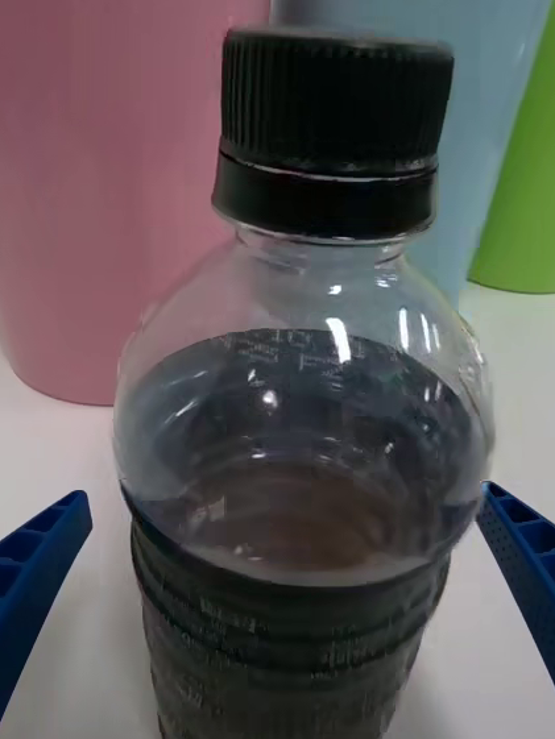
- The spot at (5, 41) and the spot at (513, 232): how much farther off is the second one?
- 22.5 cm
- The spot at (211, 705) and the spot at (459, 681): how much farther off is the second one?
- 7.2 cm
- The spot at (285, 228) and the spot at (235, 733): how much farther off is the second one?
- 2.2 cm
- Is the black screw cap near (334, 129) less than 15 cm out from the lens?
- Yes
